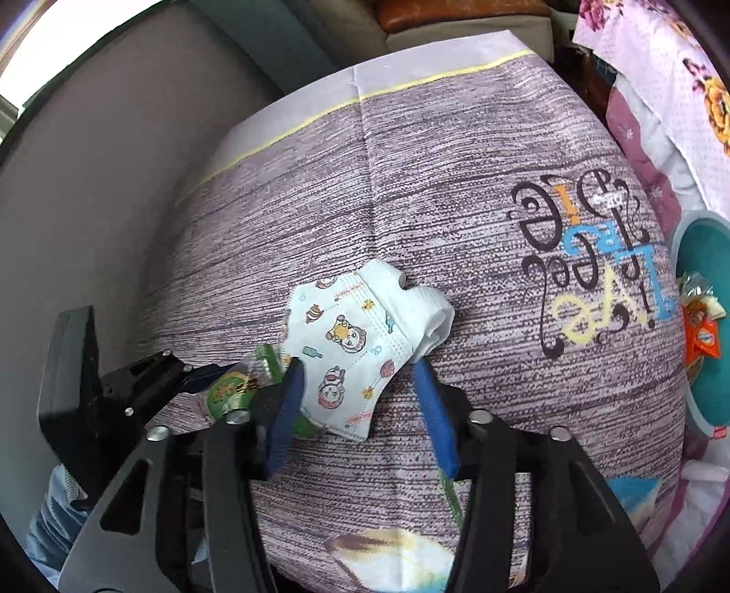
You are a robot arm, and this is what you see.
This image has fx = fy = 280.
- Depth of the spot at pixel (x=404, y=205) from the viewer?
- 0.195 metres
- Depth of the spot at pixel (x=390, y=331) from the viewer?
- 0.158 metres
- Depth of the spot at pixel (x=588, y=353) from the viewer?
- 0.114 metres
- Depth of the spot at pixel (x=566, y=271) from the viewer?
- 0.134 metres
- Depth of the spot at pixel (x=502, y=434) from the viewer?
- 0.066 metres
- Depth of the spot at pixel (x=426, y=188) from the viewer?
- 0.191 metres
